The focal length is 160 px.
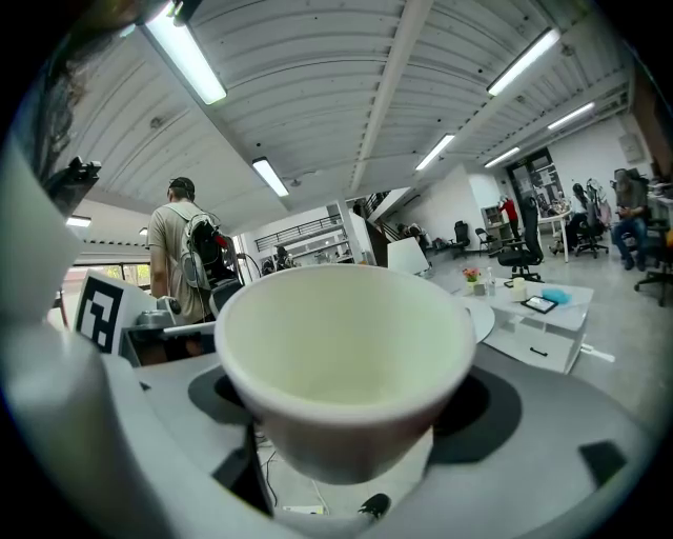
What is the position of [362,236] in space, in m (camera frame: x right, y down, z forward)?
(0.818, -1.237, 6.030)

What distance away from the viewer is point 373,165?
3237 millimetres

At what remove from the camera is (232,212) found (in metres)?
3.270

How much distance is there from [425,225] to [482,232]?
2.376 m

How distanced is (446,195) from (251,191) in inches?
217.51

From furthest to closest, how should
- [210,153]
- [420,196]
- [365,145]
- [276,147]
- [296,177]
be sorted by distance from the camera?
1. [420,196]
2. [296,177]
3. [365,145]
4. [276,147]
5. [210,153]

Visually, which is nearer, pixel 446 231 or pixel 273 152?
pixel 273 152

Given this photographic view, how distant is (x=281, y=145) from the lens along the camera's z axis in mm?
1932

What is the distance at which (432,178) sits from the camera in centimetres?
442.4

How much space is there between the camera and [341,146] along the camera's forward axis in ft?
7.715

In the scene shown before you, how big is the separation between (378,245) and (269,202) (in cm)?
454.5

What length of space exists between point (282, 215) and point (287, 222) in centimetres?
231.3

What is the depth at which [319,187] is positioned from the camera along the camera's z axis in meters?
3.644

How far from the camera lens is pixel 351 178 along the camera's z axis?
361.3 cm

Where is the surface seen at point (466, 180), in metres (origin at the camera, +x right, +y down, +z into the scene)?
(3.605, -2.530, 3.532)

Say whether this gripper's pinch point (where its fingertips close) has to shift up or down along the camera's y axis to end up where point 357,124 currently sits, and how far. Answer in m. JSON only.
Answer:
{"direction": "up", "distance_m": 2.192}

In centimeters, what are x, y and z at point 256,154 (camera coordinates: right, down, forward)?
(-126.5, -170.0, 190.4)

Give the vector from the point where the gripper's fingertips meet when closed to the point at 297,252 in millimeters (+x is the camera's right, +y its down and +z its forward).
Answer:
(-1151, -482, 3982)

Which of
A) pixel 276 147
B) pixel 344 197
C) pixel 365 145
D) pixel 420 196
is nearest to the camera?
pixel 276 147

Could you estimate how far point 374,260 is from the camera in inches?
244.30

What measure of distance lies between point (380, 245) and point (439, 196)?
2.975 m

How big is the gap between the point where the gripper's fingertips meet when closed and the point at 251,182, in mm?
3339

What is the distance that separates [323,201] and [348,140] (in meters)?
1.981

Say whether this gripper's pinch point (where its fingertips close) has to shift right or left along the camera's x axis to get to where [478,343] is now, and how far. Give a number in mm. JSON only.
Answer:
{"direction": "right", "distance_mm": 423}

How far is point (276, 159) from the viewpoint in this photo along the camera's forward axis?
2188mm

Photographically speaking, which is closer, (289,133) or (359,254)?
(289,133)

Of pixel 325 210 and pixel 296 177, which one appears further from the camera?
pixel 325 210
